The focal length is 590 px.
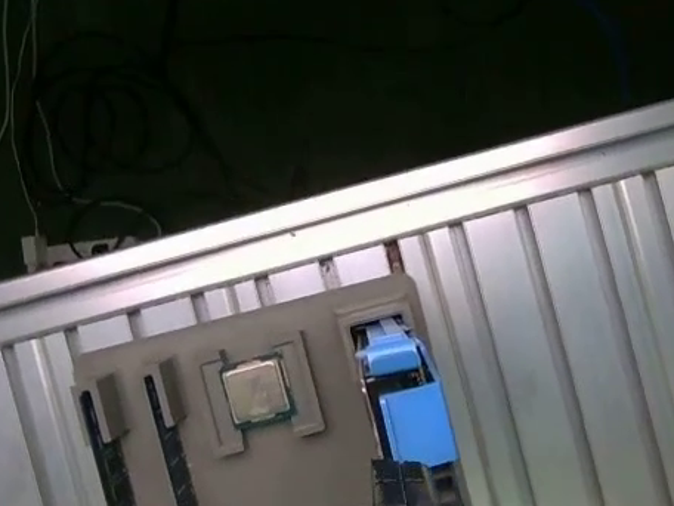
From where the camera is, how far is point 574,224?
343 mm

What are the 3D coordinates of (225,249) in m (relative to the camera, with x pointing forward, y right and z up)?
(0.354, -0.067, 0.002)

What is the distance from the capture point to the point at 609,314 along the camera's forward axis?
1.121 feet

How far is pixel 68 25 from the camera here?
1215 mm

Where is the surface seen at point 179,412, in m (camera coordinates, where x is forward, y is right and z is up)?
(0.333, -0.089, -0.090)

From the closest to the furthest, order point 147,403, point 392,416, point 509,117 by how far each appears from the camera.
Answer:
point 392,416
point 147,403
point 509,117

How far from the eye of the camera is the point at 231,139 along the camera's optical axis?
119.4 centimetres

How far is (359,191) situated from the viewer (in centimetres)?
34.9

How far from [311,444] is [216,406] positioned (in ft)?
0.19

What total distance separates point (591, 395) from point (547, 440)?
3.8cm

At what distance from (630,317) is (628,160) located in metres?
0.09

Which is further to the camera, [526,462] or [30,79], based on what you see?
[30,79]

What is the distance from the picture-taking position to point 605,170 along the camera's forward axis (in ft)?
1.12

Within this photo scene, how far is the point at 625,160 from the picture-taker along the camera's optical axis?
13.44 inches

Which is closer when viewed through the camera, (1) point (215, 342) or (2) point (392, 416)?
(2) point (392, 416)

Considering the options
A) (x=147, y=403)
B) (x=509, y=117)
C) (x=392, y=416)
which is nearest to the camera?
(x=392, y=416)

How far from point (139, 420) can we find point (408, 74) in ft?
3.23

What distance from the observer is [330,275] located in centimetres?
35.1

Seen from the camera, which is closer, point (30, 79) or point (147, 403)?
point (147, 403)

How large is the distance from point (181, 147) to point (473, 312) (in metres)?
0.97

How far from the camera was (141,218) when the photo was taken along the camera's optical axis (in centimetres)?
120.6

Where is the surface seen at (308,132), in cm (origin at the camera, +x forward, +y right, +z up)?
(118.6, -5.7, 24.2)

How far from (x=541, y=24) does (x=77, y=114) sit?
0.96 metres
